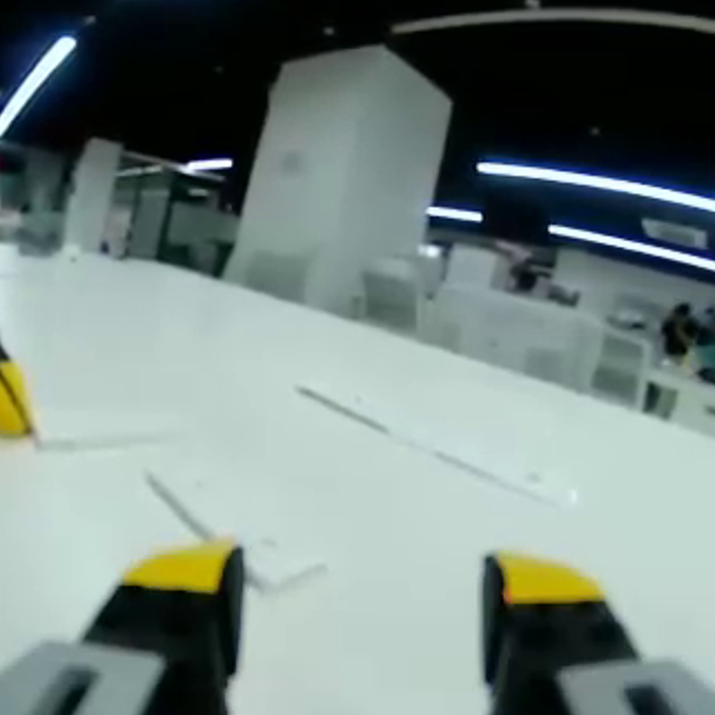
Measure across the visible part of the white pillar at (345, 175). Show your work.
Real size ≈ 140.5 cm
Opposite edges: (256, 154), (431, 197)
Apparent size = √((431 - 256)² + (197 - 154)²) = 180 px
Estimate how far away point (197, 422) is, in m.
0.31
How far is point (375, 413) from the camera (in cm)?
42.4
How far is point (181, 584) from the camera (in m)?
0.08
